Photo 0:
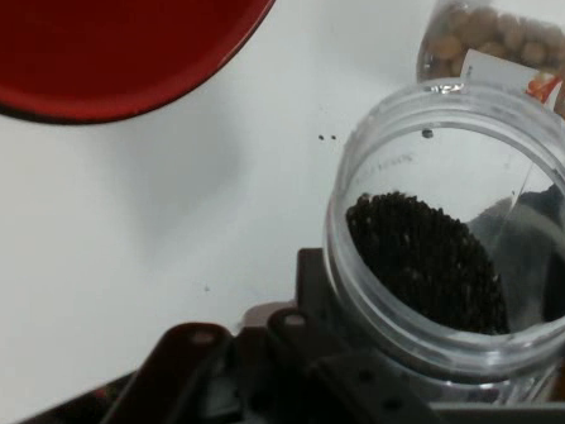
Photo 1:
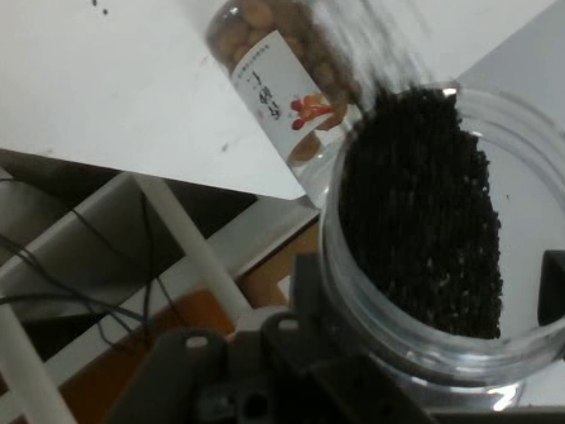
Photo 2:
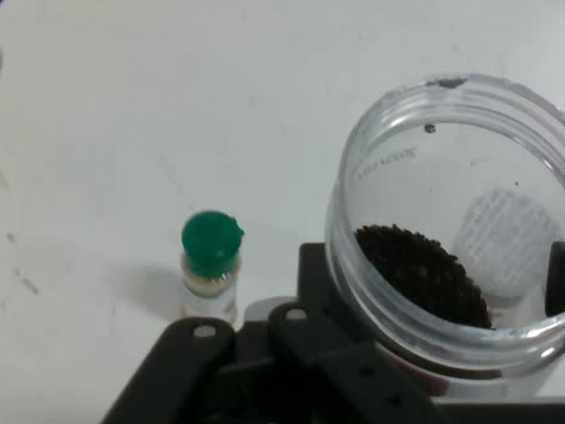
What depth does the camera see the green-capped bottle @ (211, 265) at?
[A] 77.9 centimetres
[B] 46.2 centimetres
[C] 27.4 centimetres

[B] 46.2 centimetres

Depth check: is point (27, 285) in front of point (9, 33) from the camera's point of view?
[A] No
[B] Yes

[B] Yes

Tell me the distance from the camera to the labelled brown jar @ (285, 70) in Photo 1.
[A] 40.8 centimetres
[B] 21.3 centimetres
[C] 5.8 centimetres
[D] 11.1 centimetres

[A] 40.8 centimetres

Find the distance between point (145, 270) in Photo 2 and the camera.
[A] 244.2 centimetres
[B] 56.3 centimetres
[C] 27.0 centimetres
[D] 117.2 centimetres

[B] 56.3 centimetres

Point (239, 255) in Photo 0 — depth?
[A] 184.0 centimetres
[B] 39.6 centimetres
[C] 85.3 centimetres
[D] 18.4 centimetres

[B] 39.6 centimetres

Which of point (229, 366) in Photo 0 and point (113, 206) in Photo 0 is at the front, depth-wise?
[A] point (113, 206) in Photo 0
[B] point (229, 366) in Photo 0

[B] point (229, 366) in Photo 0

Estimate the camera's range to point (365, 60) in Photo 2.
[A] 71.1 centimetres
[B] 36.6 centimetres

[A] 71.1 centimetres

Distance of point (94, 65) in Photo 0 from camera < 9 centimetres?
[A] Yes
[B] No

[B] No

